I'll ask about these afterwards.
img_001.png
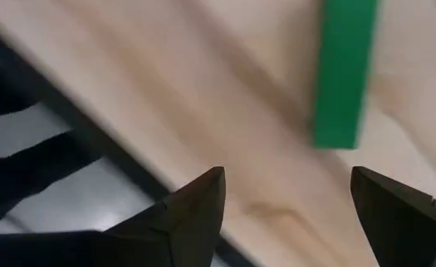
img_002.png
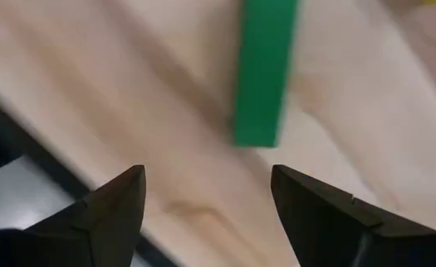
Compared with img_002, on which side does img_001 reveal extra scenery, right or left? left
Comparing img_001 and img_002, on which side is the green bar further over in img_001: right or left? right
